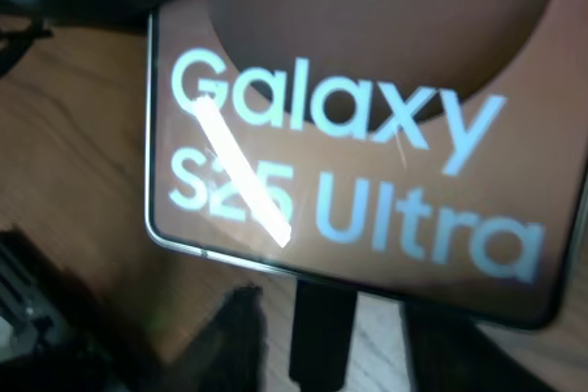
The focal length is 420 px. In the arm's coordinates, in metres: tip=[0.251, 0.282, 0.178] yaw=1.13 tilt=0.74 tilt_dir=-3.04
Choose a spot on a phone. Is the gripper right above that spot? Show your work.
Phone: pixel (388, 69)
Going straight down, the gripper lands at: (317, 318)
Gap right in the image ≈ 0.026 m
Gap up in the image ≈ 0.043 m
Image right, in the arm's axes = (cos(yaw), sin(yaw)) = (cos(1.13), sin(1.13)) = (0.427, 0.904)
Image up, in the arm's axes = (-sin(yaw), cos(yaw)) = (-0.904, 0.427)
Move = gap right × image right + gap up × image up = 0.026 × (0.427, 0.904) + 0.043 × (-0.904, 0.427) = (-0.028, 0.042) m
Target = tip + move = (0.251, 0.282) + (-0.028, 0.042) = (0.223, 0.324) m
Distance to move = √((-0.028)² + 0.042²) = 0.050 m
Lined up (within 0.02 m)? 0.050 ≥ 0.02, so no
